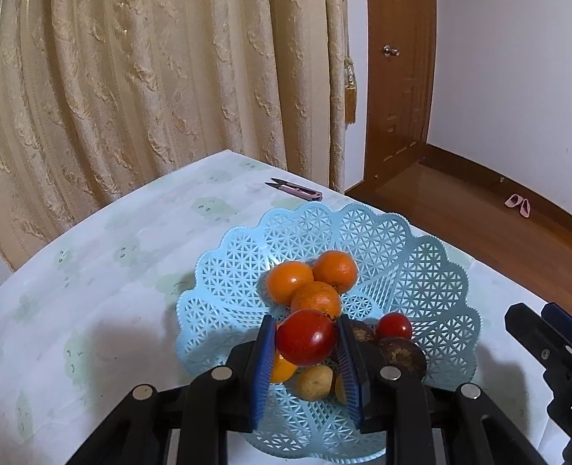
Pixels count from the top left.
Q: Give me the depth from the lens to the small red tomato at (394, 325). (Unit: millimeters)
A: Depth: 176 mm.
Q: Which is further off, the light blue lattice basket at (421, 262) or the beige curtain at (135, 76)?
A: My answer is the beige curtain.
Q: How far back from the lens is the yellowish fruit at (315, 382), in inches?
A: Approximately 6.1 in.
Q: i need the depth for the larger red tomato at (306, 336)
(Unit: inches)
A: Approximately 4.3 in.
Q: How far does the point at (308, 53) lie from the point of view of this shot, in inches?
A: Somewhere near 28.0 in.
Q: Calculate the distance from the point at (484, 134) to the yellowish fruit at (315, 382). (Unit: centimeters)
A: Roughly 231.3 cm in a straight line.
